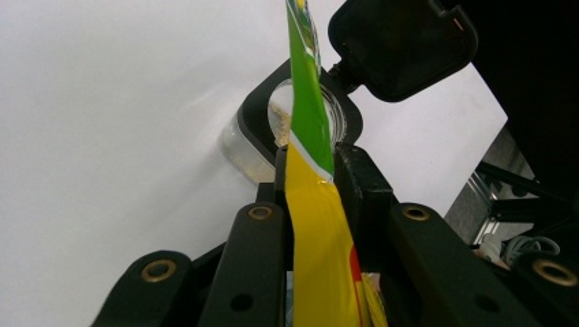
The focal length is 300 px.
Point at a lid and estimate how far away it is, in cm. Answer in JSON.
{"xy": [404, 41], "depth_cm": 17.6}
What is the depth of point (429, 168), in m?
0.349
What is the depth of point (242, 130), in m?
0.188
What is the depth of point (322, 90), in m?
0.209
